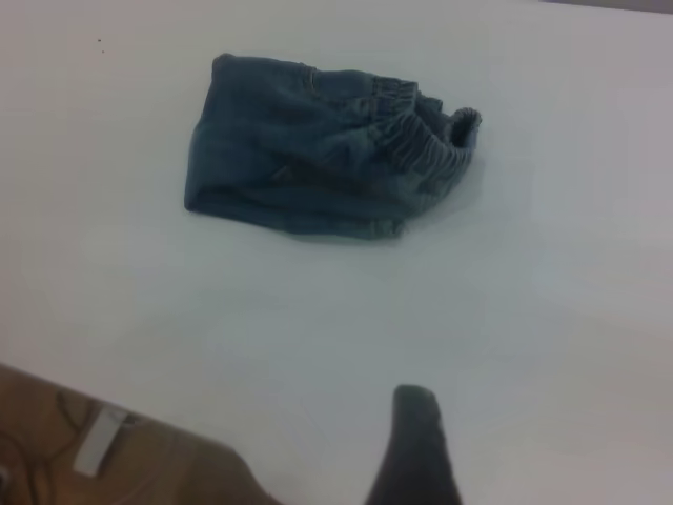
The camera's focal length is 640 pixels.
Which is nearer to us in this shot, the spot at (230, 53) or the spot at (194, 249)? the spot at (194, 249)
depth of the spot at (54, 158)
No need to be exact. around 72 centimeters
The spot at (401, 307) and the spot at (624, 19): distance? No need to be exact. around 41 centimeters
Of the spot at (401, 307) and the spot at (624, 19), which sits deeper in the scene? the spot at (624, 19)
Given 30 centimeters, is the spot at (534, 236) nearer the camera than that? no
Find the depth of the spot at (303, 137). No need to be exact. around 58 centimeters
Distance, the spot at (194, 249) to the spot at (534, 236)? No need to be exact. around 32 centimeters
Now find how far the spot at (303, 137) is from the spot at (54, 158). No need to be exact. around 31 centimeters
